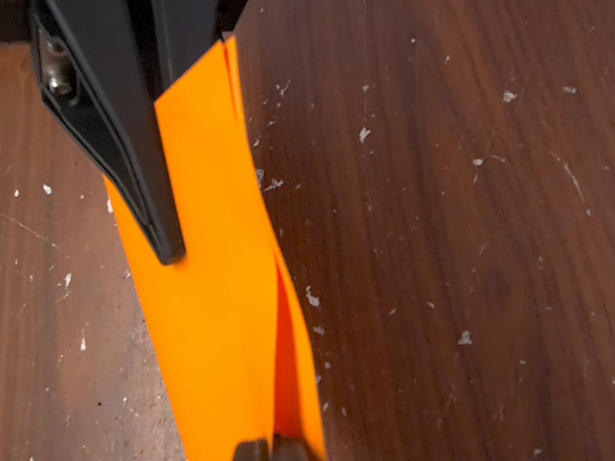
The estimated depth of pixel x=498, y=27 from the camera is 23 centimetres.
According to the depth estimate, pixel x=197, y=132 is 11 centimetres from the camera.
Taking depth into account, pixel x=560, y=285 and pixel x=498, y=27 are 12 centimetres apart.
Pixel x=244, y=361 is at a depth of 10 centimetres.
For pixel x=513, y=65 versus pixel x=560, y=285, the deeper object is pixel x=513, y=65.
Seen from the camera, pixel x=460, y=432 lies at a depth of 18 centimetres.
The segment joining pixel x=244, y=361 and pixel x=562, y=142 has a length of 17 centimetres.
